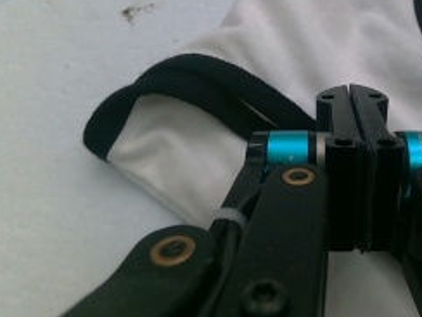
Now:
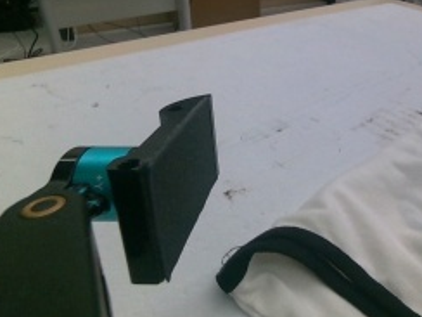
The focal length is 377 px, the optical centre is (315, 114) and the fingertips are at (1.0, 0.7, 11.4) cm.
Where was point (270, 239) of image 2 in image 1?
[158, 77]
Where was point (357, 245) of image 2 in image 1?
[288, 71]
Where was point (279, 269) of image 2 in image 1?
[178, 121]
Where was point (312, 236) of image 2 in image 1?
[216, 64]
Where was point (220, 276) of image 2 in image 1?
[87, 136]
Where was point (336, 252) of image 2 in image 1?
[248, 81]
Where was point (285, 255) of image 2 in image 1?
[177, 99]
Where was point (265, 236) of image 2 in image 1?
[152, 72]
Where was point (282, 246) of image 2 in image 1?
[173, 85]
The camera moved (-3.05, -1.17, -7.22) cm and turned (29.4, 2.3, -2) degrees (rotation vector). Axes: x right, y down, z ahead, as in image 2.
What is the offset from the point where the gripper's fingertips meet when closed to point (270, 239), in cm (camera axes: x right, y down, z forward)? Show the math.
Same point in image 1: (158, 77)
Lens distortion: small
With the camera's turn undone = (158, 77) rotated by (-29.4, -2.3, 2) degrees = (123, 275)
Disparity in x = 123 - 270 = -147 px
Pixels from centre = 123 - 315 = -192 px
Depth = (focal length × move right - pixels from centre × move ahead) / disparity = (377 × (-3.05) - (-192) × (-7.22)) / (-147) = (-1149.85 - 1386.24) / (-147) = -2536.09 / (-147) = 17.3 cm
Right of the camera = (x - centre x) × depth / focal length = (270 - 315) × 17.3 / 377 = -2.1 cm
Down from the camera = (y - centre y) × depth / focal length = (239 - 114) × 17.3 / 377 = 5.7 cm
Offset = (right, down, depth) - fingertips = (-2.1, 5.7, 17.3) - (1.0, 0.7, 11.4) = (-3.1, 5.0, 5.9) cm
Is that point where the fingertips would close? no
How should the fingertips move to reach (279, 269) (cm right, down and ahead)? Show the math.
Same point in image 1: (178, 121)
Lens distortion: small
With the camera's turn undone = (178, 121) rotated by (-29.4, -2.3, 2) degrees = (133, 331)
Disparity in x = 133 - 279 = -146 px
Pixels from centre = 133 - 315 = -182 px
Depth = (focal length × move right - pixels from centre × move ahead) / disparity = (377 × (-3.05) - (-182) × (-7.22)) / (-146) = (-1149.85 - 1314.04) / (-146) = -2463.89 / (-146) = 16.9 cm
Right of the camera = (x - centre x) × depth / focal length = (279 - 315) × 16.9 / 377 = -1.6 cm
Down from the camera = (y - centre y) × depth / focal length = (269 - 114) × 16.9 / 377 = 6.9 cm
Offset = (right, down, depth) - fingertips = (-1.6, 6.9, 16.9) - (1.0, 0.7, 11.4) = (-2.6, 6.2, 5.5) cm
Is that point where the fingertips would close? no
